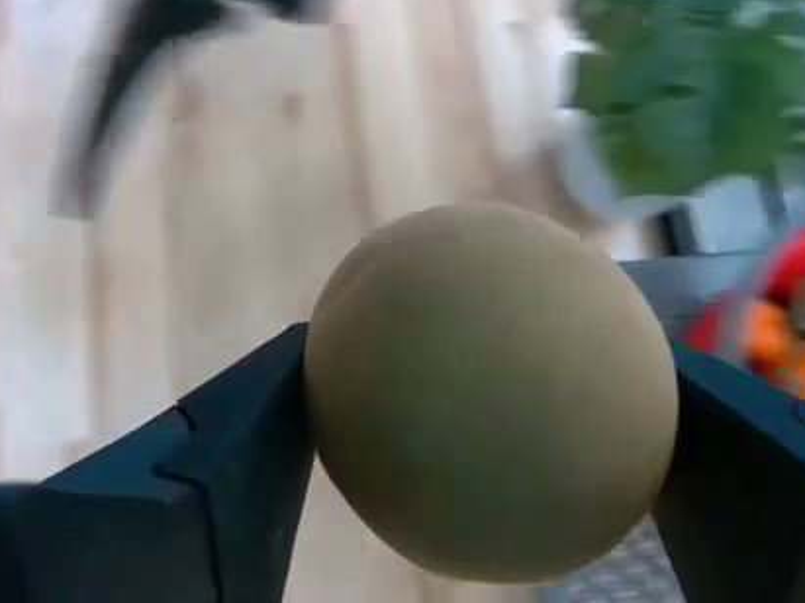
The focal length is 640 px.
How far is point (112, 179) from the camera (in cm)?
38.3
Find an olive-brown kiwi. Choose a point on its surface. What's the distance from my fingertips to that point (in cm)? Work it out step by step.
Where the fingertips would meet: at (481, 356), depth ≈ 10.9 cm
Olive-brown kiwi: at (490, 374), depth ≈ 7.5 cm
Forward = object depth - fingertip depth = 7.5 - 10.9 = -3.4 cm
Right of the fingertips ≈ -0.2 cm
Down from the fingertips ≈ -0.4 cm
Distance = √(forward² + right² + down²) = √((-3.4)² + (-0.2)² + (-0.4)²) = 3.4 cm
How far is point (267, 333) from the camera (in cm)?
38.7
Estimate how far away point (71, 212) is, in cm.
37.1
